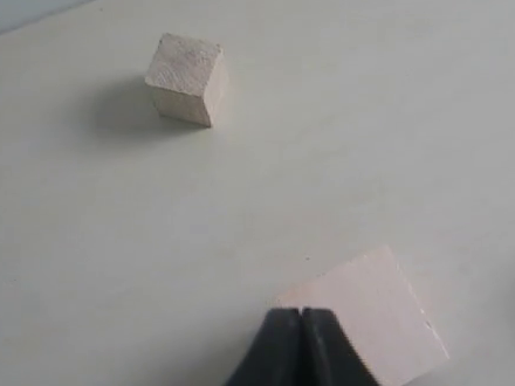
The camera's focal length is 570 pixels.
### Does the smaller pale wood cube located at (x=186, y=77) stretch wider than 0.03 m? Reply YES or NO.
YES.

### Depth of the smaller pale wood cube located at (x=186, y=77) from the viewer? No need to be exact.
Approx. 18 in.

